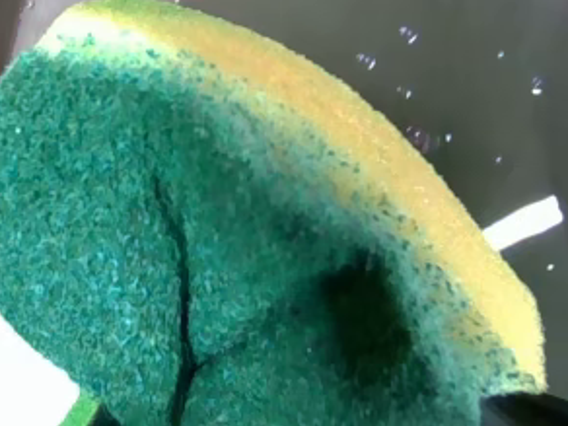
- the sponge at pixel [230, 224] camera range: 0.068m.
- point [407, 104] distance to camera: 0.244m.
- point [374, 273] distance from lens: 0.071m.
